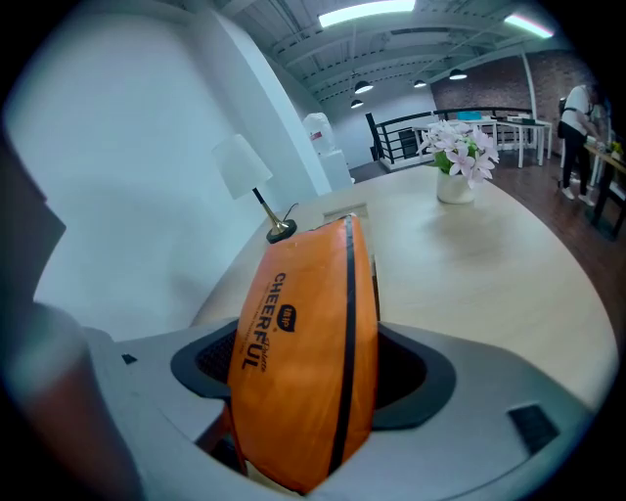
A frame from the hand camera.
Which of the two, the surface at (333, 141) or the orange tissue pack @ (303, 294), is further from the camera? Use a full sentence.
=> Looking at the surface at (333, 141) and the orange tissue pack @ (303, 294), the one further back is the surface at (333, 141).
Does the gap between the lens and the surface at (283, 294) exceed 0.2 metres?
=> No.
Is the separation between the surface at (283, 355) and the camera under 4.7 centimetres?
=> No.
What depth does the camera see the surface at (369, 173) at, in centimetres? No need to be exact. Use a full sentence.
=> The distance between the lens and the surface at (369, 173) is 316 centimetres.
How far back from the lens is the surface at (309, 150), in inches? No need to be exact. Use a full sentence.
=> Relative to the camera, the surface at (309, 150) sits at a depth of 45 inches.
